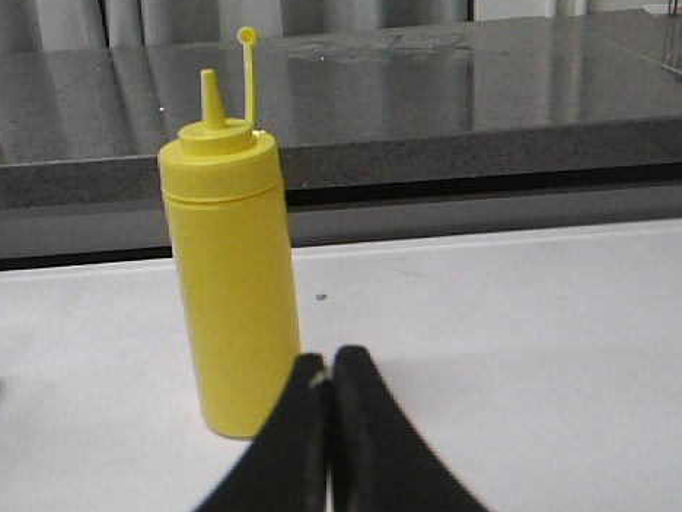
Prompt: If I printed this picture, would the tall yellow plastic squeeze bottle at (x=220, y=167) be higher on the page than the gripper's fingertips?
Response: yes

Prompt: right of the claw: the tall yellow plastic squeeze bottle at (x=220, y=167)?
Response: no

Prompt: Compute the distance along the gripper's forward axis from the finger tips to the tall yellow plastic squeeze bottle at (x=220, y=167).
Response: 22.0 centimeters

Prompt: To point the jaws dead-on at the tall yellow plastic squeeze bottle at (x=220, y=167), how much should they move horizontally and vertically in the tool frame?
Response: 5.3 centimeters to the left and 2.7 centimeters down

